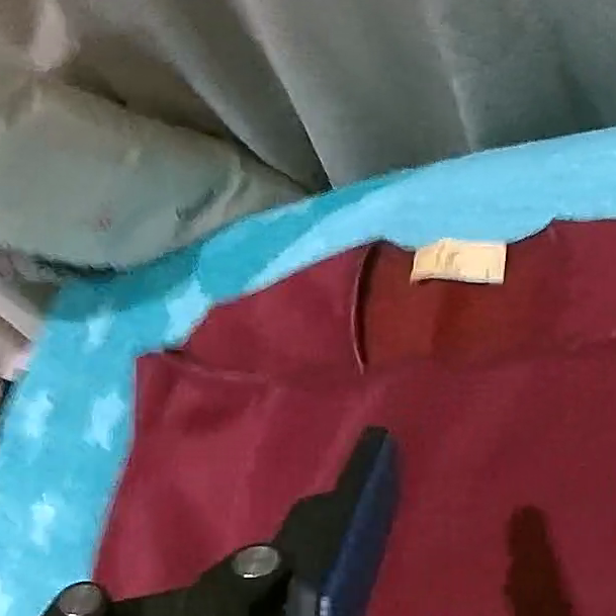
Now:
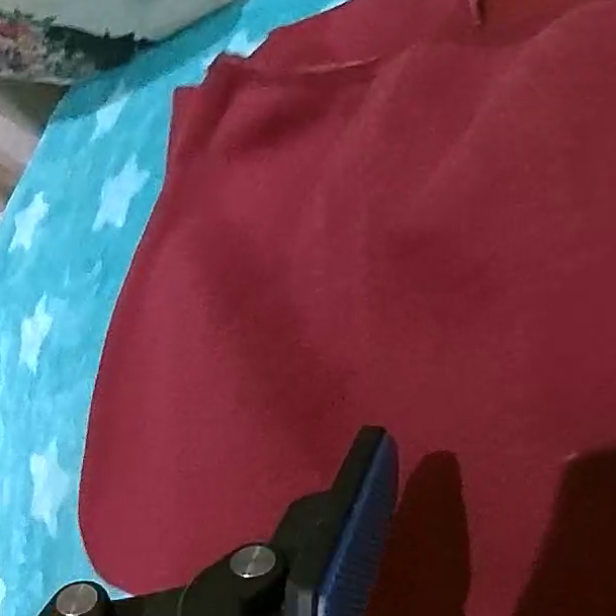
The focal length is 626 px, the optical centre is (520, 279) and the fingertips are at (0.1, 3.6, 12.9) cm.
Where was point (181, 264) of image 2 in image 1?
[148, 515]
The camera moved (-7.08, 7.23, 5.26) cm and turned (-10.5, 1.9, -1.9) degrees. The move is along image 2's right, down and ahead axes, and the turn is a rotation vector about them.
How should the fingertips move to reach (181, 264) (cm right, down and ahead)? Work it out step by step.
Match in image 1: (148, 515)
Lens distortion: too large to triangulate
Depth ≈ 20.9 cm
Right of the camera ≈ -12.7 cm
Down from the camera ≈ -0.6 cm
From the fingertips = (right, down, depth) - fingertips = (-12.7, -0.6, 20.9) - (0.1, 3.6, 12.9) = (-12.8, -4.2, 8.0) cm
Would closing now pinch that exact spot? no
